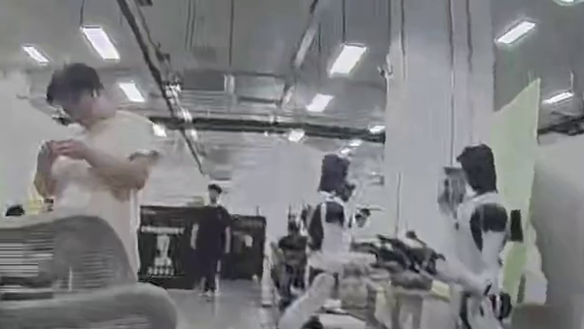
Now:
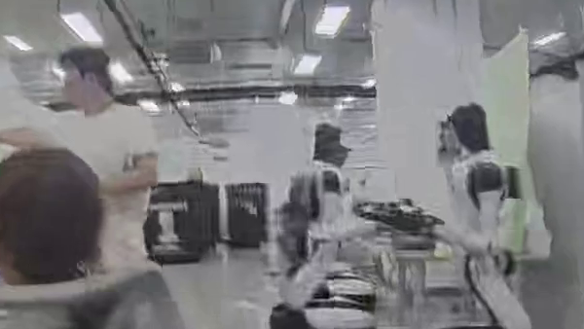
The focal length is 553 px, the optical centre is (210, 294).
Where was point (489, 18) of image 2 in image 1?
[501, 72]
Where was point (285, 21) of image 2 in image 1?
[301, 58]
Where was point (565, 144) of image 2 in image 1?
[569, 196]
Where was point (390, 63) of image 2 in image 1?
[402, 105]
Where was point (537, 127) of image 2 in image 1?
[542, 178]
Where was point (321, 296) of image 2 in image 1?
[313, 327]
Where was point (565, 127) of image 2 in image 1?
[569, 179]
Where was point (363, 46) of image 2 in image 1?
[375, 90]
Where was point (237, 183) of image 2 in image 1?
[237, 215]
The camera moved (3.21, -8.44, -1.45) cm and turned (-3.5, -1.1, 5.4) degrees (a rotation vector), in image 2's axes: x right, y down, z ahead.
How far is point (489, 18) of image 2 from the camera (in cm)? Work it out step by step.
Same point in image 1: (501, 72)
Lens distortion: too large to triangulate
Depth by eye ≈ 567.6 cm
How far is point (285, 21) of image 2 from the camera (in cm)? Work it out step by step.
Same point in image 1: (301, 58)
Lens distortion: too large to triangulate
Depth by eye ≈ 737.5 cm
